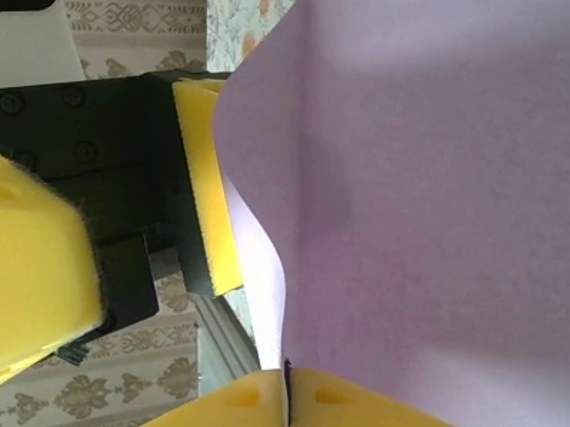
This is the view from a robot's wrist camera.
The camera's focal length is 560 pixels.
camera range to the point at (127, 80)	0.154 metres
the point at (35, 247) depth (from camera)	0.070 metres
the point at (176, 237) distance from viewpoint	0.161 metres
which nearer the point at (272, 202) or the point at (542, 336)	The point at (272, 202)
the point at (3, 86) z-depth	0.140 metres
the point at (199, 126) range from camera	0.136 metres
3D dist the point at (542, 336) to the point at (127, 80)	0.134 metres
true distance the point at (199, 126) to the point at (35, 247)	0.071 metres
